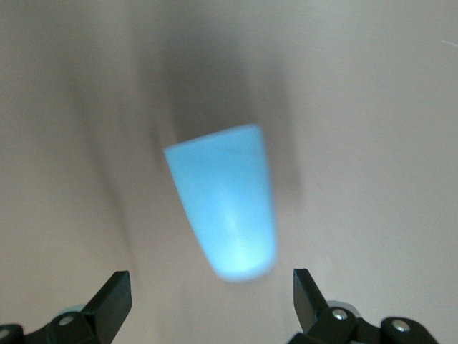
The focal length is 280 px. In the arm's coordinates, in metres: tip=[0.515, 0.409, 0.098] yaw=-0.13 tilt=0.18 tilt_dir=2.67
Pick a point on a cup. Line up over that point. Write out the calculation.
Cup: at (225, 208)
Going straight down, the gripper lands at: (224, 252)
Offset right in the picture ≈ 0.003 m
Offset up in the picture ≈ 0.034 m
Picture right, in the arm's axes = (cos(yaw), sin(yaw)) = (cos(-0.13), sin(-0.13)) = (0.992, -0.130)
Picture up, in the arm's axes = (-sin(yaw), cos(yaw)) = (0.130, 0.992)
Move = offset right × picture right + offset up × picture up = 0.003 × (0.992, -0.130) + 0.034 × (0.130, 0.992) = (0.007, 0.033) m
Goal = tip + move = (0.515, 0.409) + (0.007, 0.033) = (0.522, 0.442) m
Distance to move = √(0.007² + 0.033²) = 0.034 m
Lined up already (within 0.02 m)? 0.034 ≥ 0.02, so no
